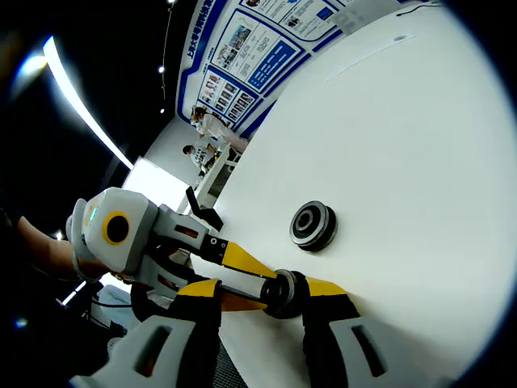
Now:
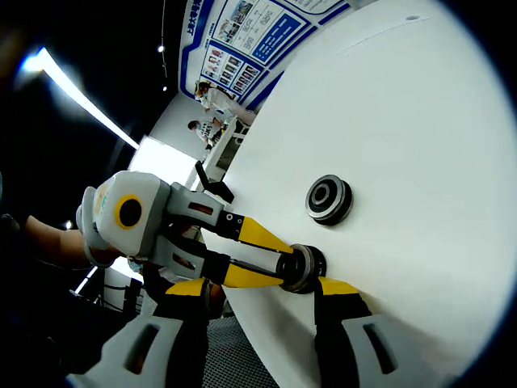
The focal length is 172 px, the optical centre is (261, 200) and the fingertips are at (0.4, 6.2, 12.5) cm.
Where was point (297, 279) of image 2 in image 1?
[281, 304]
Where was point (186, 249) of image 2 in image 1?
[170, 270]
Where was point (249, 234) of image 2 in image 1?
[232, 259]
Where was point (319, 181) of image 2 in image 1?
[303, 207]
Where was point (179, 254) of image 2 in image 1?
[164, 275]
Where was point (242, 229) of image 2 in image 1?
[226, 253]
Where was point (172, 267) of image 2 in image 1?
[157, 288]
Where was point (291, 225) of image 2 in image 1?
[275, 251]
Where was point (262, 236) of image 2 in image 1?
[245, 261]
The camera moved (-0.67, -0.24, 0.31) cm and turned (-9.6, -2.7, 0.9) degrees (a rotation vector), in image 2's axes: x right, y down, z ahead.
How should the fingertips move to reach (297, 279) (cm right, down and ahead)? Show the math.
Same point in image 1: (281, 304)
Lens distortion: too large to triangulate
Estimated depth ≈ 12.0 cm
Right of the camera ≈ 2.7 cm
Down from the camera ≈ 6.1 cm
From the fingertips = (right, down, depth) − fingertips = (2.7, 6.1, 12.0) − (0.4, 6.2, 12.5) = (2.3, -0.1, -0.5) cm
Between the fingers? maybe
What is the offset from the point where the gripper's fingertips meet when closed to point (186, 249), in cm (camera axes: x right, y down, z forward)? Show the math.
Same point in image 1: (170, 270)
Lens distortion: too large to triangulate
Estimated depth ≈ 13.7 cm
Right of the camera ≈ -6.7 cm
Down from the camera ≈ 4.3 cm
From the fingertips = (right, down, depth) − fingertips = (-6.7, 4.3, 13.7) − (0.4, 6.2, 12.5) = (-7.1, -1.9, 1.2) cm
Between the fingers? no
